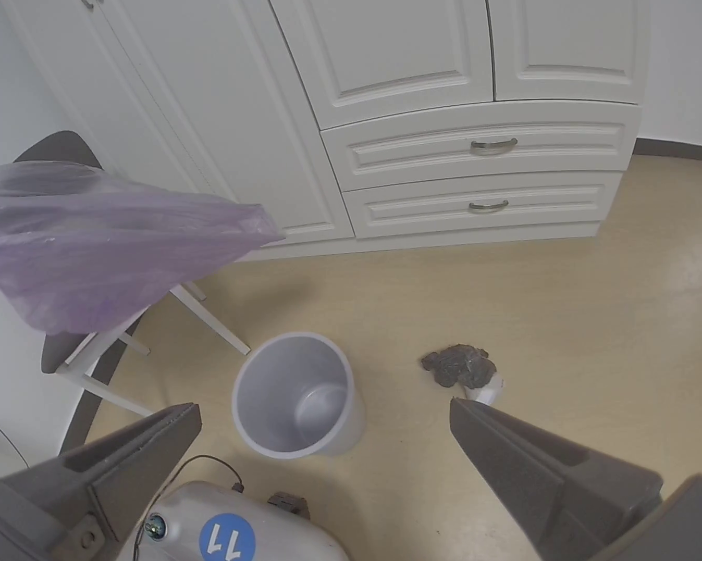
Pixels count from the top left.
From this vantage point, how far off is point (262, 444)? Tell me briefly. The picture puts point (262, 444) at a depth of 392 mm.
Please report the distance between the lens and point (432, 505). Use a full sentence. In this image, the depth of point (432, 505) is roughly 448 mm.
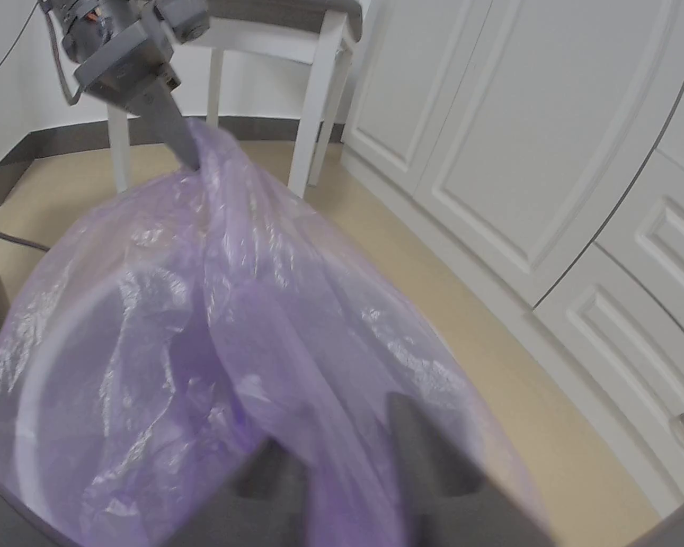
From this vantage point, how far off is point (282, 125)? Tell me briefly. The picture puts point (282, 125) at a depth of 955 mm.
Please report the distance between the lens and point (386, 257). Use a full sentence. In this image, the depth of point (386, 257) is roughly 626 mm.
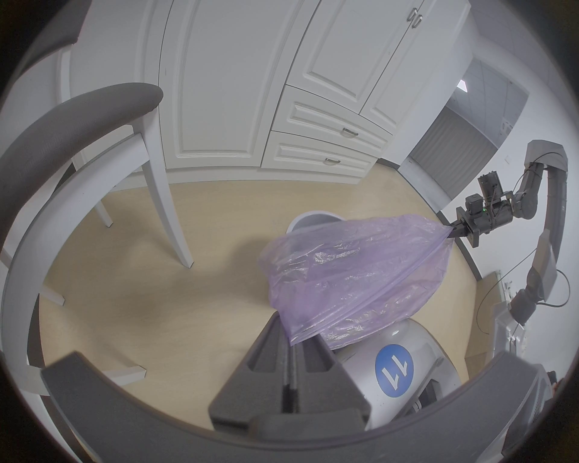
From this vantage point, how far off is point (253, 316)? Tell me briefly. The picture puts point (253, 316) at a depth of 394 mm.
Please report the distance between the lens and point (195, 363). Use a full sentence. In this image, the depth of point (195, 363) is roughly 273 mm.
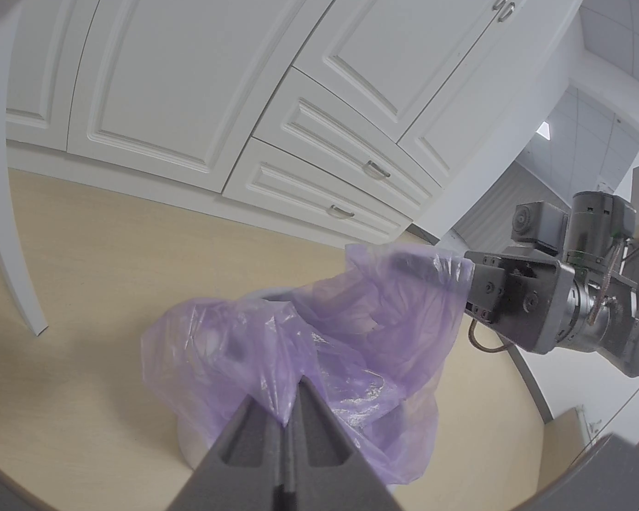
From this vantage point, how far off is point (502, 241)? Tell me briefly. The picture puts point (502, 241) at a depth of 5123 mm.
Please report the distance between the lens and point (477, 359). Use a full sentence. In this image, the depth of point (477, 359) is roughly 1162 mm.
